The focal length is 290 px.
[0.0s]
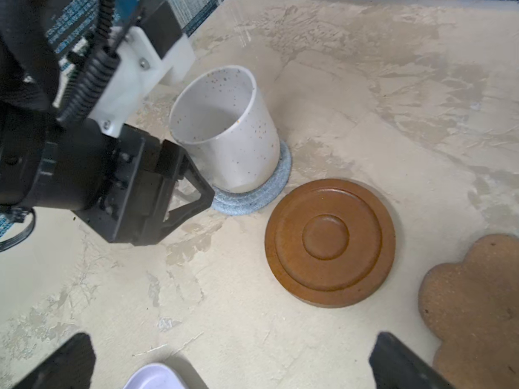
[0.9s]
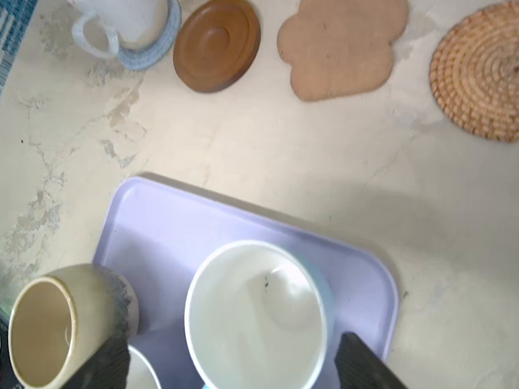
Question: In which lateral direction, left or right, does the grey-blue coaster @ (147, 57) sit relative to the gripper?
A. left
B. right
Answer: A. left

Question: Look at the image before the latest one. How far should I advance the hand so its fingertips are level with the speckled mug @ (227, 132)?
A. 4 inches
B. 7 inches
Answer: B. 7 inches

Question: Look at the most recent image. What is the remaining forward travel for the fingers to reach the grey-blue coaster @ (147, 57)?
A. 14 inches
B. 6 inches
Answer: A. 14 inches

